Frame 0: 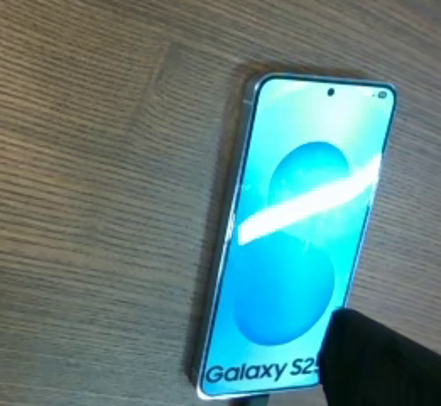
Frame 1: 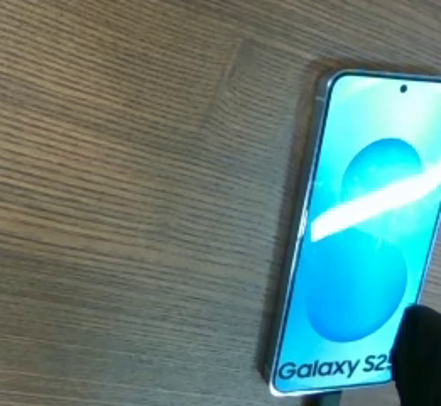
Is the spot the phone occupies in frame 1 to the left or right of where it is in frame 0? right
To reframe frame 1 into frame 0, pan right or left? right
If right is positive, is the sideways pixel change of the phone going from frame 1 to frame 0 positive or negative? negative
